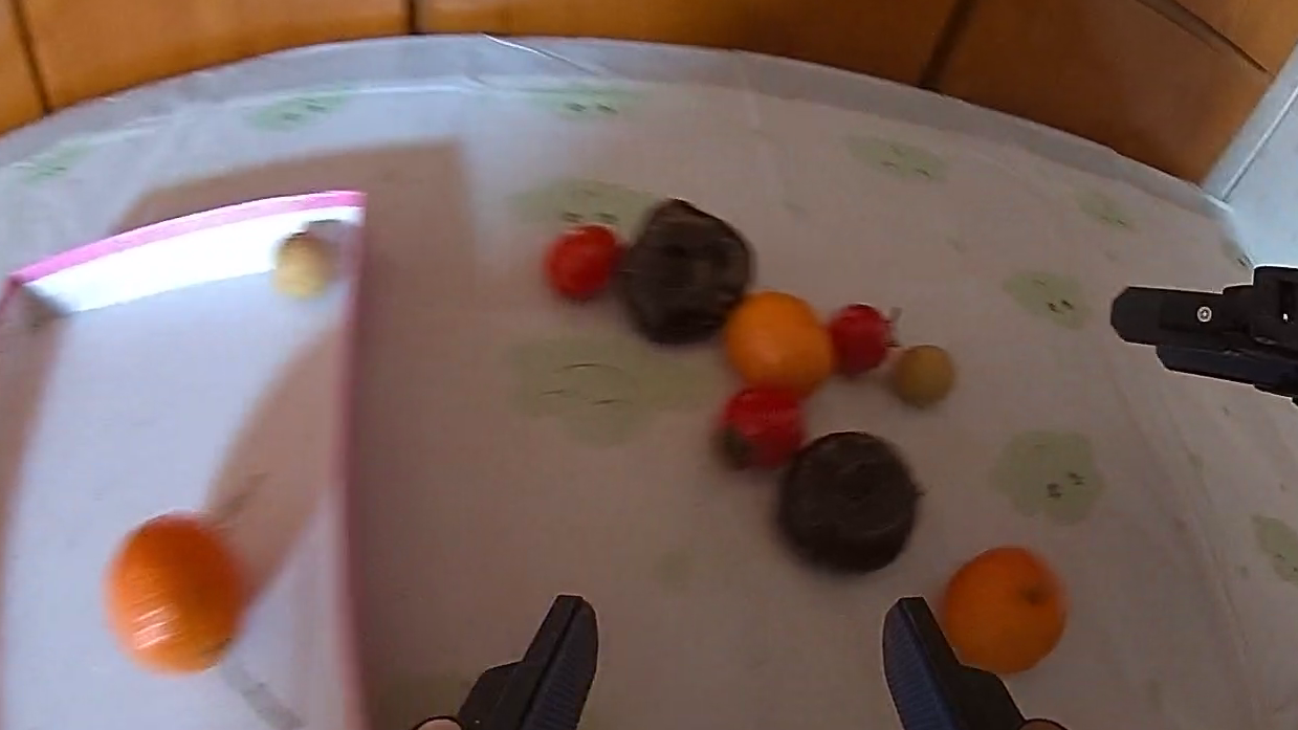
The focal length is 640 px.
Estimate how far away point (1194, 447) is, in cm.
28.0
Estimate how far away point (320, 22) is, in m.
0.302
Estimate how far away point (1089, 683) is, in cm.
19.1
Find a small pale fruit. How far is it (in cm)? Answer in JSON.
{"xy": [922, 377], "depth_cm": 23.0}
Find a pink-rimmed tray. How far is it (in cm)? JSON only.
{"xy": [247, 373], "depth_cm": 17.2}
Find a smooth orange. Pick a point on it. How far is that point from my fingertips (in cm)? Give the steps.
Where the fingertips would meet: pixel (739, 605), depth ≈ 13.1 cm
Smooth orange: pixel (776, 339), depth ≈ 20.9 cm
Forward = object depth − fingertip depth = 20.9 − 13.1 = 7.8 cm
Right of the fingertips ≈ 1.2 cm
Down from the fingertips ≈ -6.7 cm
Straight-line distance = √(forward² + right² + down²) = √(7.8² + 1.2² + (-6.7)²) = 10.4 cm
